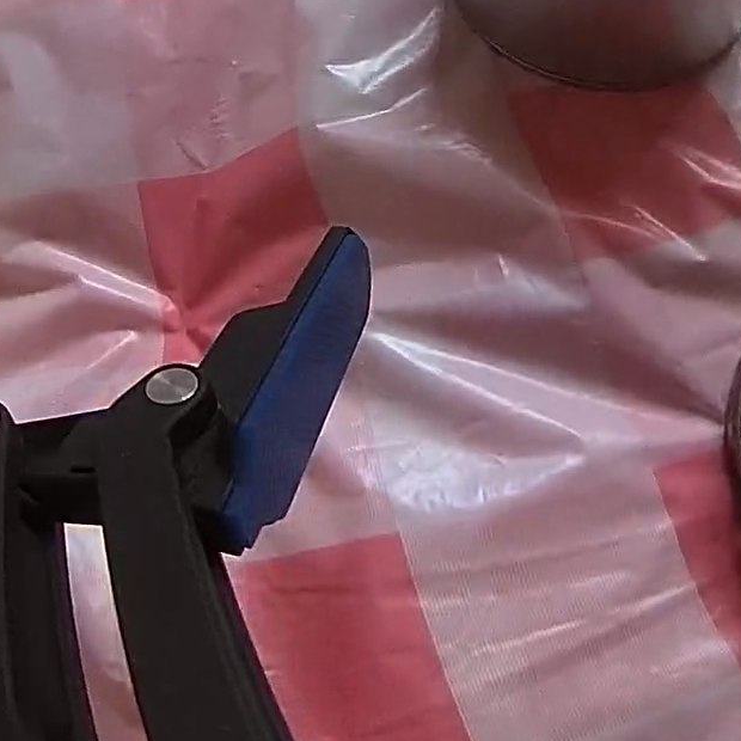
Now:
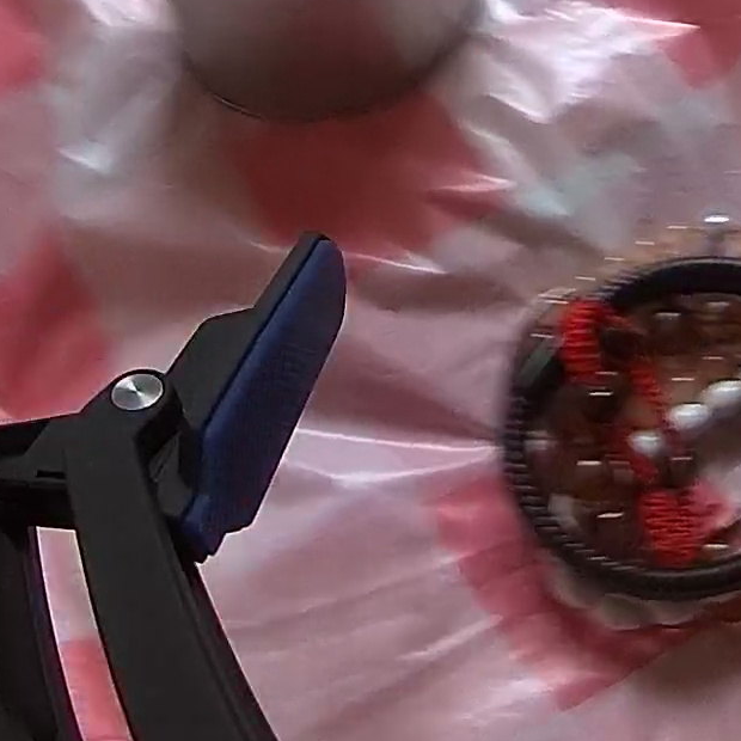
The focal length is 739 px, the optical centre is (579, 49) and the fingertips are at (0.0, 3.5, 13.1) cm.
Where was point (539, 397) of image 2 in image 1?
out of view
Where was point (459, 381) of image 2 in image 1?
[700, 363]
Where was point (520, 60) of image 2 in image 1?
out of view
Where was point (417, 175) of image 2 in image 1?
[689, 164]
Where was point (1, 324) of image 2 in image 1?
[204, 223]
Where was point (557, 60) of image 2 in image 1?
out of view
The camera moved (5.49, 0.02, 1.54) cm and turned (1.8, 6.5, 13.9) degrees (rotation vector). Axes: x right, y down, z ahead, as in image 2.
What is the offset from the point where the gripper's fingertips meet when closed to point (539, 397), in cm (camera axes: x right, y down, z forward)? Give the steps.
Same point in image 1: out of view, so can't triangulate
Estimated depth ≈ 13.6 cm
Right of the camera ≈ -0.8 cm
Down from the camera ≈ 7.0 cm
Offset = (right, down, depth) - fingertips = (-0.8, 7.0, 13.6) - (0.0, 3.5, 13.1) = (-0.8, 3.5, 0.5) cm
Would the fingertips close on that exact spot? no
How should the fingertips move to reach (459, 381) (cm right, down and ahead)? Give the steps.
Same point in image 1: (700, 363)
Lens distortion: too large to triangulate
Estimated depth ≈ 14.8 cm
Right of the camera ≈ -2.6 cm
Down from the camera ≈ 7.2 cm
Offset = (right, down, depth) - fingertips = (-2.6, 7.2, 14.8) - (0.0, 3.5, 13.1) = (-2.6, 3.7, 1.7) cm
Would the fingertips close on that exact spot? no
